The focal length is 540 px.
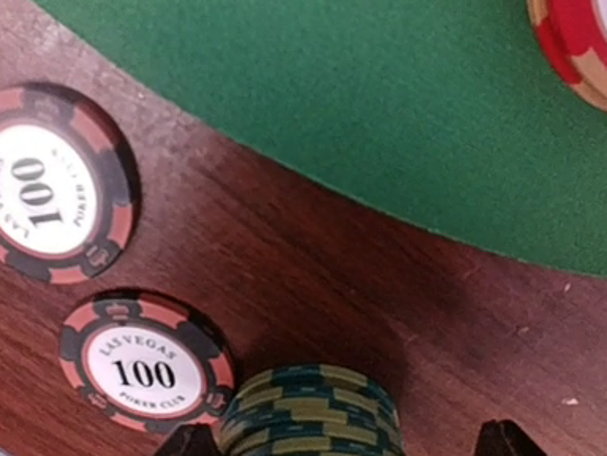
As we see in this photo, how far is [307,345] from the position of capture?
0.11 meters

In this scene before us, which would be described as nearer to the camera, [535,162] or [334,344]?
[535,162]

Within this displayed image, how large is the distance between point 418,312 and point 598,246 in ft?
0.12

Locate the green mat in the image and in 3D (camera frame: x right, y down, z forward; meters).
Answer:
[299, 27], at (-0.001, -0.030, 0.077)

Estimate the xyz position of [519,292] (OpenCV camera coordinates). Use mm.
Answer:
(43, 14, 101)

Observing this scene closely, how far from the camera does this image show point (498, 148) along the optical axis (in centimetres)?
8.5

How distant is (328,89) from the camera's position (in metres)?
0.08

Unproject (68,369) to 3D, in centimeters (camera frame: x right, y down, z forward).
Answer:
(-5.3, 3.3, 11.2)

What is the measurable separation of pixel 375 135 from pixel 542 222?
0.04 meters

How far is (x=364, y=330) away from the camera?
0.348ft

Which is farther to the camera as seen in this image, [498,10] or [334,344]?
[334,344]

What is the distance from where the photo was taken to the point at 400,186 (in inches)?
3.49

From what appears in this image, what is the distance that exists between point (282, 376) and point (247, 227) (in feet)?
0.11

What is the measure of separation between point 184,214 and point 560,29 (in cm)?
6.9

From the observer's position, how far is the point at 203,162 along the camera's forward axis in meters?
0.09

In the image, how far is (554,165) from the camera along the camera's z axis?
3.38 inches

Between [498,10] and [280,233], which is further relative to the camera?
[280,233]

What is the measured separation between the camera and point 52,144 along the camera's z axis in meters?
0.09
